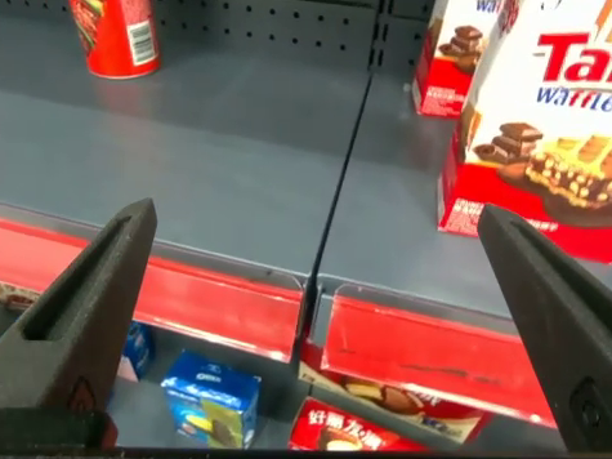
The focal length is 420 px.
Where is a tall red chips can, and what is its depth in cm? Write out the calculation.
Location: (114, 16)
Edge pixels: (82, 39), (153, 26)
Apparent span = √((153 - 82)² + (39 - 26)²) = 72 px
Actual span ≈ 6.1 cm
Depth = focal length × actual span / apparent span = 420 × 6.1 / 72 = 35.6 cm
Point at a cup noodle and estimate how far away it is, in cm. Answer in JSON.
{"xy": [577, 147], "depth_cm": 20.1}
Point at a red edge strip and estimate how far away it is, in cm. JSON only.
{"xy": [409, 350], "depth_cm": 21.8}
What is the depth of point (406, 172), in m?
0.301
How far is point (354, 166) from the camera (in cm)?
30.1
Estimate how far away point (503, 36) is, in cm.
18.9
